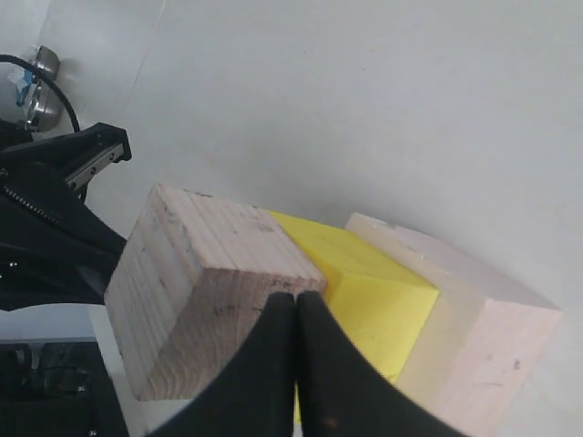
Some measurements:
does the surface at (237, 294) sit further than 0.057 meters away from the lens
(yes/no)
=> Yes.
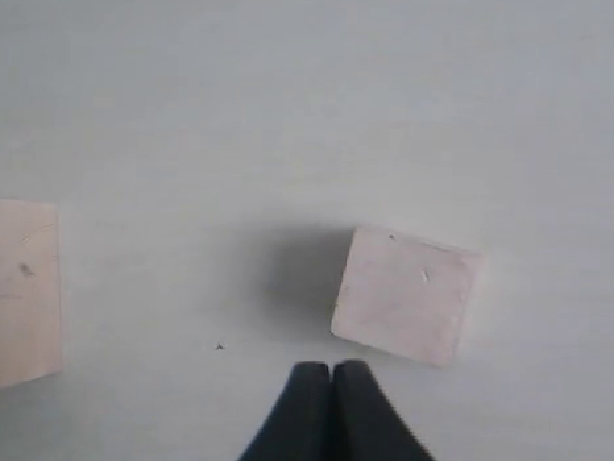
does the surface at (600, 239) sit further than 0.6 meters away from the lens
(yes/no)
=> No.
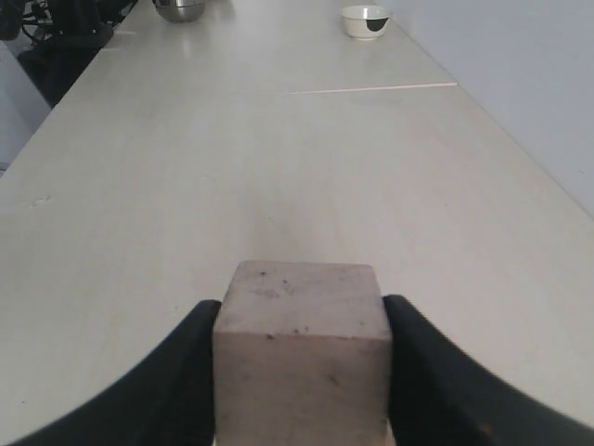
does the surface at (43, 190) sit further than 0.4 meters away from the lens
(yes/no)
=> Yes.
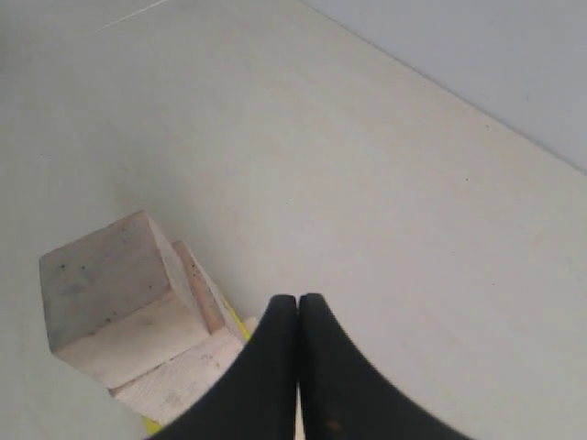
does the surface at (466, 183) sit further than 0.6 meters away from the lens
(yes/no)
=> No.
